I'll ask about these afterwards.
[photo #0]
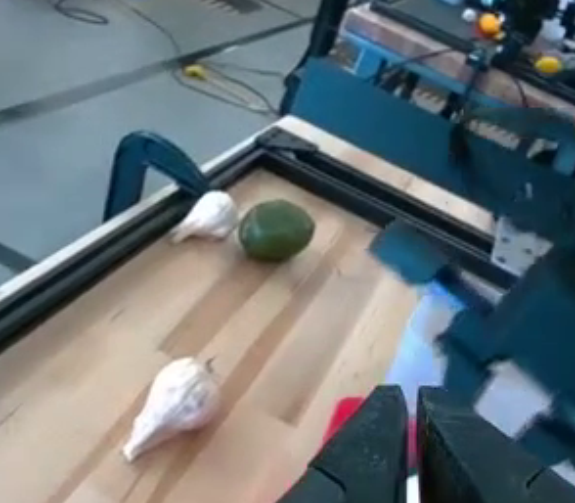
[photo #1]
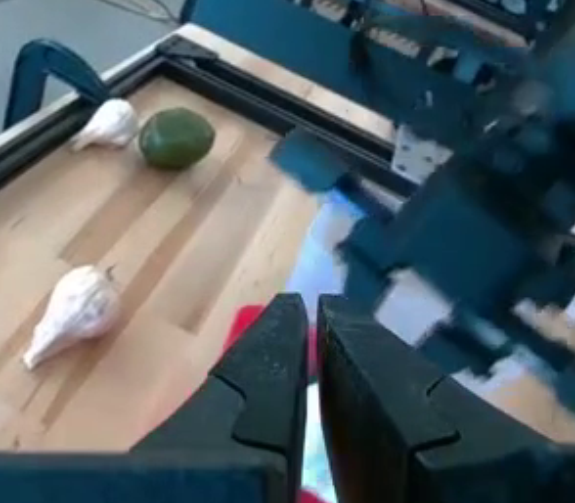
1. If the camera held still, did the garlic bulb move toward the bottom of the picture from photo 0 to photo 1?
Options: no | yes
no
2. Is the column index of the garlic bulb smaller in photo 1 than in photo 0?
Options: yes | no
yes
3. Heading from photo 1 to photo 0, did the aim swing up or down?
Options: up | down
up
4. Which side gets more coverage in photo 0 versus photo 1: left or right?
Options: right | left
left
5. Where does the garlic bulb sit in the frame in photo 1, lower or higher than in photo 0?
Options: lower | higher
higher
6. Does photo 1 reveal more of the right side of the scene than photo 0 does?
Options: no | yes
yes
